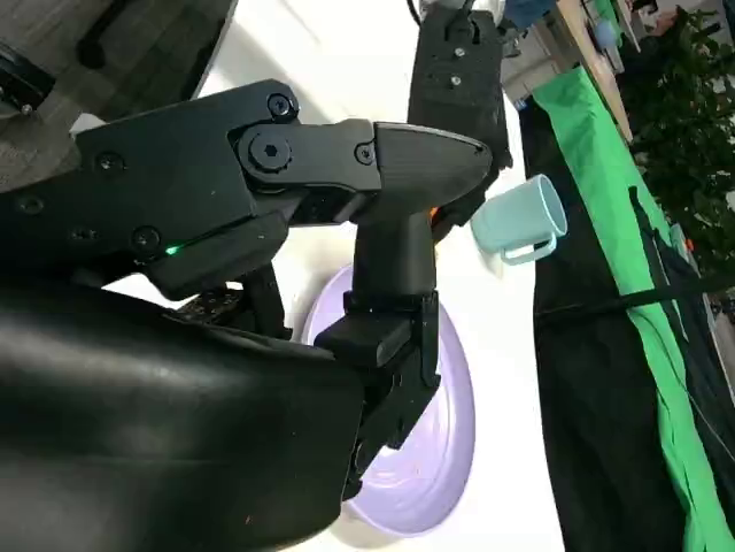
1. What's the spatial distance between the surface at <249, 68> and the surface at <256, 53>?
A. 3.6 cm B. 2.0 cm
B
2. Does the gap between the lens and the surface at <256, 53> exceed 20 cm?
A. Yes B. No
A
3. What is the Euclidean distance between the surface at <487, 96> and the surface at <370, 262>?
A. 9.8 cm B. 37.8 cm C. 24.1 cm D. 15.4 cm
D
